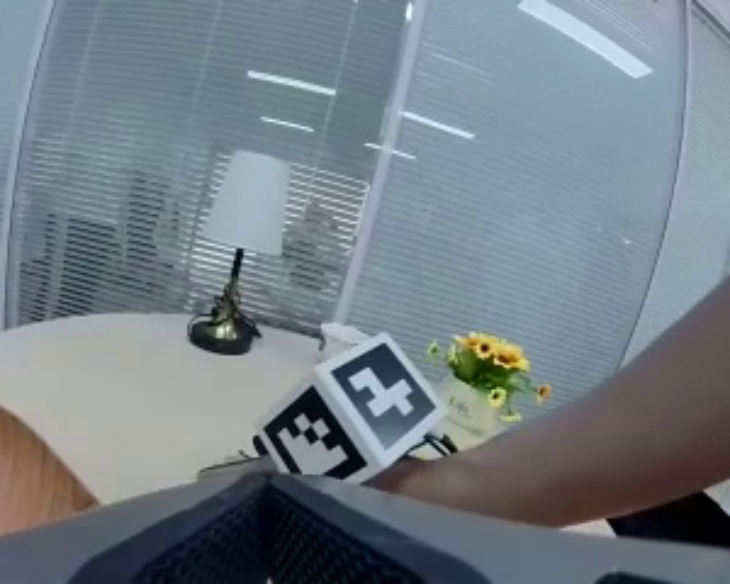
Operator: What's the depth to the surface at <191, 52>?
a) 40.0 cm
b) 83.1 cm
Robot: b) 83.1 cm
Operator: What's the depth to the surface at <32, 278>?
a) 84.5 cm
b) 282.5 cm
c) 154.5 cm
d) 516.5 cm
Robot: a) 84.5 cm
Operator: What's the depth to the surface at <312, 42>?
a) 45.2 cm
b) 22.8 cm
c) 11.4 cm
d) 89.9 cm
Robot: d) 89.9 cm
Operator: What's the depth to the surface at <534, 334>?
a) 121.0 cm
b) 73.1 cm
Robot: a) 121.0 cm
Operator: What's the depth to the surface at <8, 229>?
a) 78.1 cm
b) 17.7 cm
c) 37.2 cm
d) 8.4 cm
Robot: a) 78.1 cm
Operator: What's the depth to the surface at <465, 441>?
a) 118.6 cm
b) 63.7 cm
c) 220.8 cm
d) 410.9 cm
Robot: b) 63.7 cm
